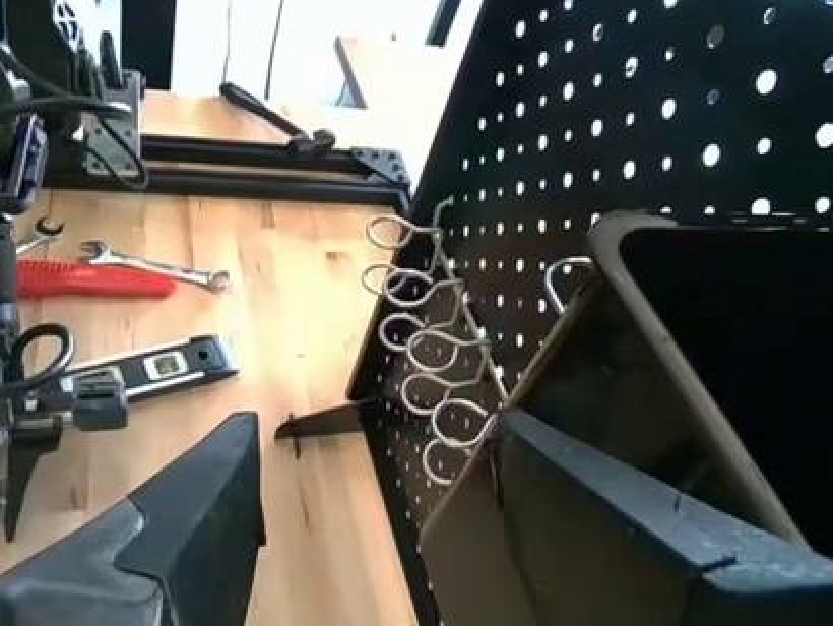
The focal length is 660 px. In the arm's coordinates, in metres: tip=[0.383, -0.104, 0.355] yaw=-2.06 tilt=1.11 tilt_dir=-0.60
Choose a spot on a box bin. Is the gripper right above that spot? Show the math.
Box bin: at (797, 385)
Where the gripper would land: below the picture
Offset right in the picture ≈ 0.119 m
Offset up in the picture ≈ 0.043 m
Picture right, in the arm's axes = (cos(yaw), sin(yaw)) = (cos(-2.06), sin(-2.06)) = (-0.470, -0.883)
Picture up, in the arm's axes = (-sin(yaw), cos(yaw)) = (0.883, -0.470)
Move = offset right × picture right + offset up × picture up = 0.119 × (-0.470, -0.883) + 0.043 × (0.883, -0.470) = (-0.018, -0.125) m
New position = tip + move = (0.383, -0.104) + (-0.018, -0.125) = (0.365, -0.229) m
Length of the move = √((-0.018)² + (-0.125)²) = 0.126 m
Lined up (within 0.02 m)? 0.126 ≥ 0.02, so no
